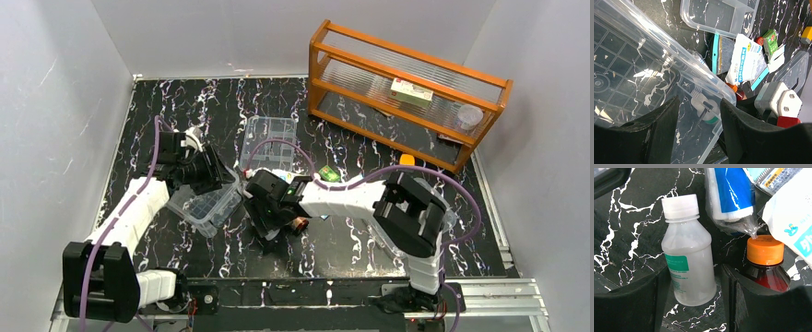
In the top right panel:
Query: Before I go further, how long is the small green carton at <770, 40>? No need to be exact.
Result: about 6 centimetres
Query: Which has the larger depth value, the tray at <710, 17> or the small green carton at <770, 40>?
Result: the small green carton
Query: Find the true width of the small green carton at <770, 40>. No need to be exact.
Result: about 4 centimetres
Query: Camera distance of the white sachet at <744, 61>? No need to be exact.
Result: about 27 centimetres
